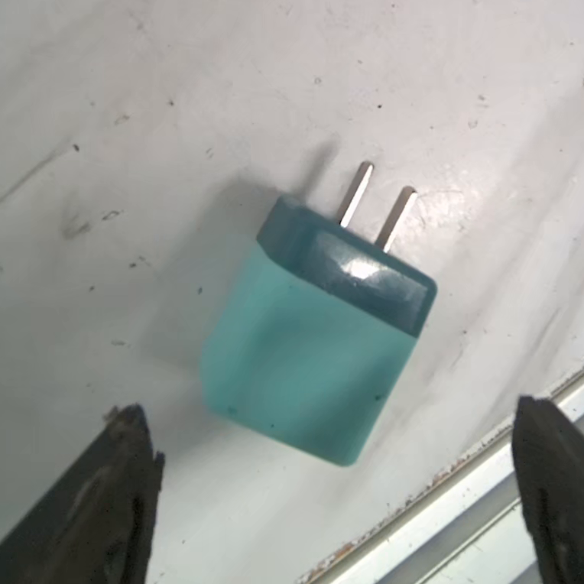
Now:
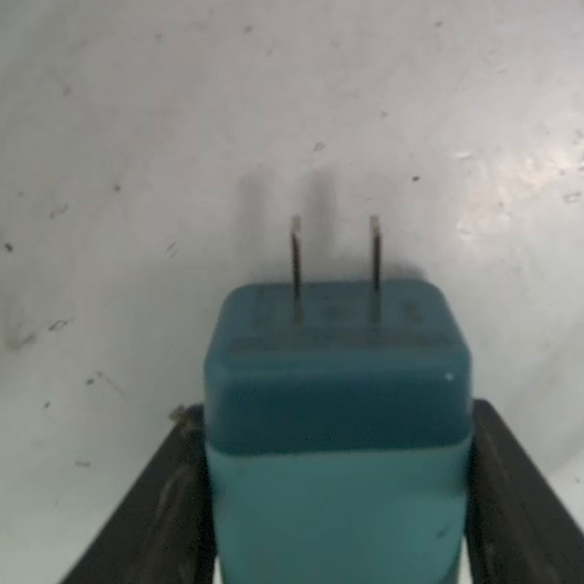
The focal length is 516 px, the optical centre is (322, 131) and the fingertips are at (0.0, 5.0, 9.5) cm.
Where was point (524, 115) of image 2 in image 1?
[443, 68]
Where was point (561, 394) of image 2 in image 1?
[472, 265]
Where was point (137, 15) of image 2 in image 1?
out of view
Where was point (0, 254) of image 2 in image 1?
[68, 153]
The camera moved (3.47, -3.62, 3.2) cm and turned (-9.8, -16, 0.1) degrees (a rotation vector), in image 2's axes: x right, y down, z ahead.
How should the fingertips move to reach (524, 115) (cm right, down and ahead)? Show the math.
Match in image 1: (443, 68)
Lens distortion: small
With the camera's turn undone = (443, 68) rotated by (9.8, 16, -0.1) degrees = (619, -39)
Shift in y = -39 - 115 = -154 px
Pixels from centre = -39 - 131 = -170 px
Depth = (focal length * move down - pixels from centre * move ahead) / shift = (516 * (-3.62) - (-170) * 3.2) / (-154) = (-1867.92 - (-544)) / (-154) = -1323.92 / (-154) = 8.6 cm
Right of the camera = (x - centre x) * depth / focal length = (524 - 322) * 8.6 / 516 = 3.4 cm
Down from the camera = (y - centre y) * depth / focal length = (115 - 131) * 8.6 / 516 = -0.3 cm
From the fingertips = (right, down, depth) - fingertips = (3.4, -0.3, 8.6) - (0.0, 5.0, 9.5) = (3.4, -5.3, -0.9) cm
Is that point where the fingertips would close? no
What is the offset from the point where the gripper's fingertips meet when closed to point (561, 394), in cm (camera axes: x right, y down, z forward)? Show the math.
Match in image 1: (472, 265)
Lens distortion: small
With the camera's turn undone = (472, 265) rotated by (9.8, 16, -0.1) degrees = (639, 184)
Shift in y = 184 - 394 = -210 px
Pixels from centre = 184 - 131 = 53 px
Depth = (focal length * move down - pixels from centre * move ahead) / shift = (516 * (-3.62) - 53 * 3.2) / (-210) = (-1867.92 - 169.6) / (-210) = -2037.52 / (-210) = 9.7 cm
Right of the camera ≈ 4.5 cm
Down from the camera ≈ 4.6 cm
From the fingertips = (right, down, depth) - fingertips = (4.5, 4.6, 9.7) - (0.0, 5.0, 9.5) = (4.5, -0.4, 0.2) cm
Is that point where the fingertips would close? maybe
